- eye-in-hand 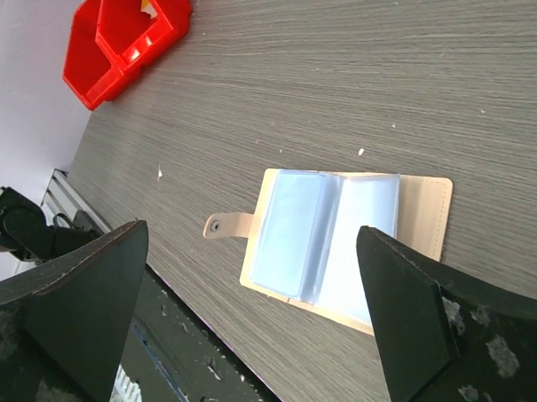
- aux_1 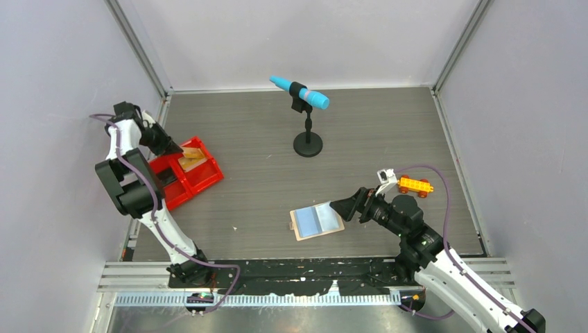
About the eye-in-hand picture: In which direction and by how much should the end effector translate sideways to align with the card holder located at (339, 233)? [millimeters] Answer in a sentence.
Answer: Centering the tool tip on the card holder located at (339, 233) calls for a sideways translation of 61 millimetres right.
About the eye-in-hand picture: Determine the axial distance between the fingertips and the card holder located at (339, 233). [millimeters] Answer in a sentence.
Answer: The fingertips would draw even with the card holder located at (339, 233) after a forward move of 65 millimetres.
